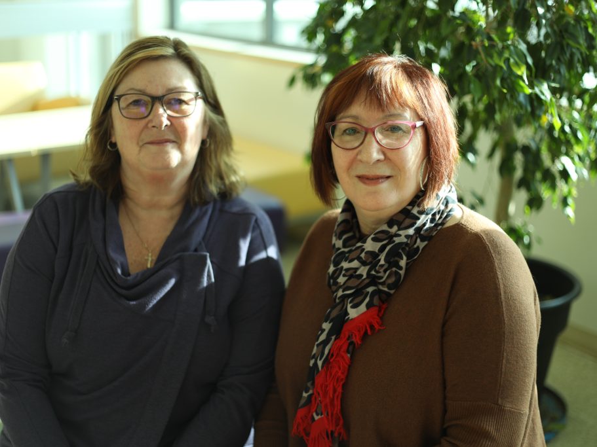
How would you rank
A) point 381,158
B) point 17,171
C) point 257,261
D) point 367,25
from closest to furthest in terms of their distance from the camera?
point 381,158 < point 257,261 < point 367,25 < point 17,171

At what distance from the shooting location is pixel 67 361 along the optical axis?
5.54 ft

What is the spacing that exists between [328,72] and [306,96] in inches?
95.9

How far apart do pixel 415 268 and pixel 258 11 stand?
15.1 ft

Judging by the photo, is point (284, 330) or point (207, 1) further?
point (207, 1)

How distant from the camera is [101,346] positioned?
5.48ft

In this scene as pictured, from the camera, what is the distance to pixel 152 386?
5.48ft

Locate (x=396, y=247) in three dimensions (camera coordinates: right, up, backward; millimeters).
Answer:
(181, -44, -1466)

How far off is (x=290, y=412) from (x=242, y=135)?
4.11m

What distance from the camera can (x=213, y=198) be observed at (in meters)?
1.82

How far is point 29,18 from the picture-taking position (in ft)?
19.8

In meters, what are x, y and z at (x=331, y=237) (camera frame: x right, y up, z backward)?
(0.07, -0.03, -1.72)

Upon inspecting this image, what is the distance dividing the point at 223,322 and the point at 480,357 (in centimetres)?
60

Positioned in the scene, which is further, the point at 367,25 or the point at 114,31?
the point at 114,31

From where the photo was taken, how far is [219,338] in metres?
1.70

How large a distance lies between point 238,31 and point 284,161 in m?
1.84

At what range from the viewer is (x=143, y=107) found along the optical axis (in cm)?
173

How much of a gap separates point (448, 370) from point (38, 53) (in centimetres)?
591

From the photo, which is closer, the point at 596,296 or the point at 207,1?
the point at 596,296

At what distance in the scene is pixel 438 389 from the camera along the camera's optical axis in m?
1.40

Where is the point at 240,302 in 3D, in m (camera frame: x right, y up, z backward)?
(-0.13, -0.17, -1.72)

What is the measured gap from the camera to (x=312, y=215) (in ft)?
15.5

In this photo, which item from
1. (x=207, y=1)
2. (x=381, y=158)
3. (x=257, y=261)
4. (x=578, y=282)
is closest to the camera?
(x=381, y=158)
